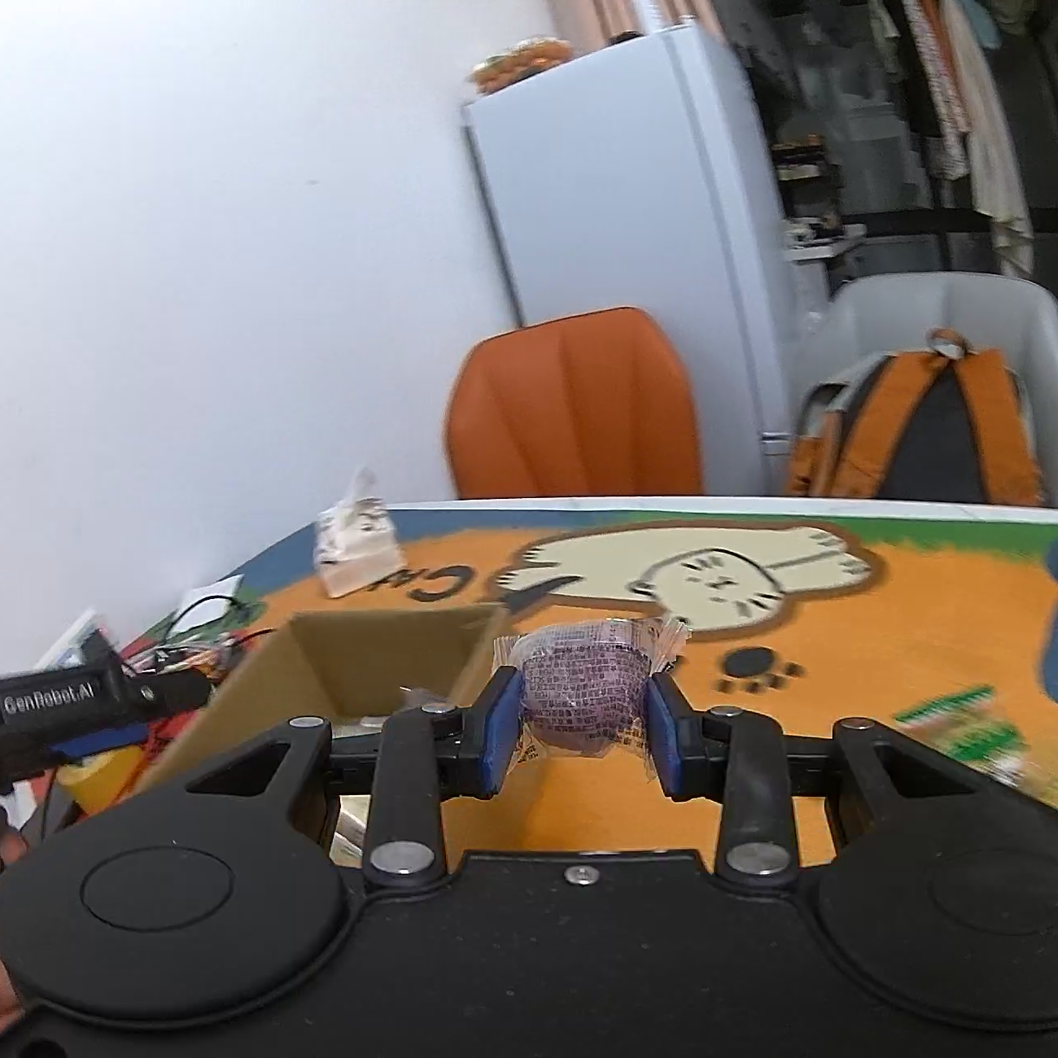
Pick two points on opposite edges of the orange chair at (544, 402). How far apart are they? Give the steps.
Actual size ~ 45.4 cm
Edges: (448, 404), (693, 400)
Size in the image = sqrt((693 - 448)**2 + (404 - 400)**2) = 245 px
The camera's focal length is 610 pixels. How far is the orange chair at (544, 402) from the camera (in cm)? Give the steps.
Distance from the camera = focal length * actual size / size in the image = 610 * 45.4 / 245 = 113.0 cm
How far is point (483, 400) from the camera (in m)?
1.121
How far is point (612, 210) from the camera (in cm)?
103.3
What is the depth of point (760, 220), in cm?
101.9
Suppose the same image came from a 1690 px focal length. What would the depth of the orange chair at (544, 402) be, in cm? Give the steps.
Distance from the camera = focal length * actual size / size in the image = 1690 * 45.4 / 245 = 313.2 cm
